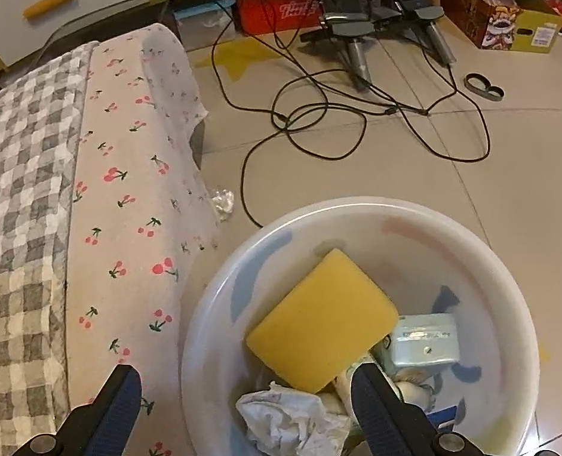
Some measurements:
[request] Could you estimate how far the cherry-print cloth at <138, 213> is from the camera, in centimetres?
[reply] approx. 21 cm
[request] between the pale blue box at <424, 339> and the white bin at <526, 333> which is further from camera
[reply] the pale blue box
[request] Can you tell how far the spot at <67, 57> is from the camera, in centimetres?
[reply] approx. 31 cm
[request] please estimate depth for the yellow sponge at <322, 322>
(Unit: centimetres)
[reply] approx. 21 cm
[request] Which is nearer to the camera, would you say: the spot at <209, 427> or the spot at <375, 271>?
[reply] the spot at <209, 427>
